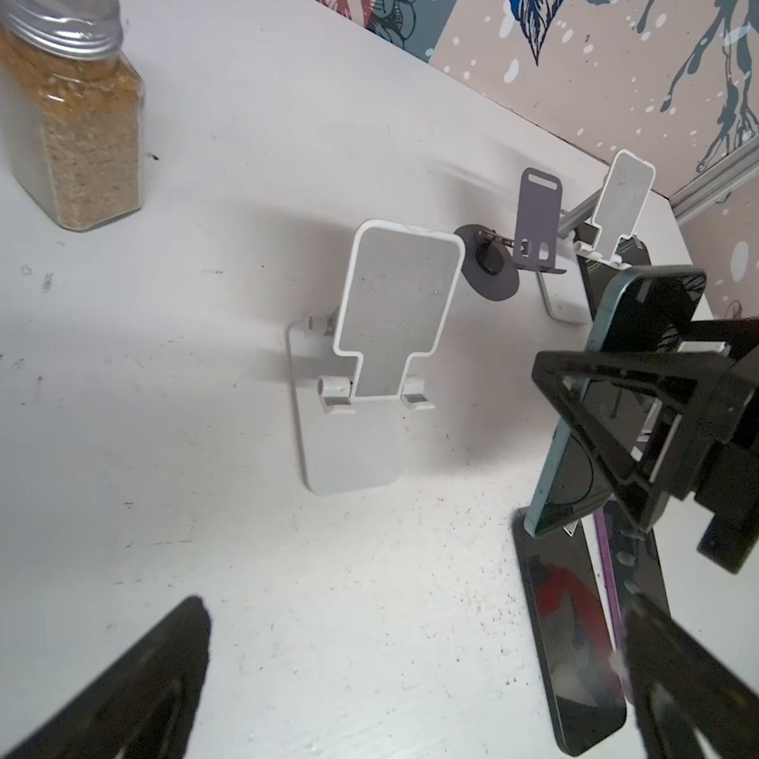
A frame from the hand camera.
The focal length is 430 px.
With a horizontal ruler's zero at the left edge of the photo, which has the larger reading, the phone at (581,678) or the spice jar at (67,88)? The phone
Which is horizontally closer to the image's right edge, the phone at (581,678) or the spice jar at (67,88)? The phone
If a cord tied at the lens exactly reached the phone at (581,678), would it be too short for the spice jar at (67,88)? No
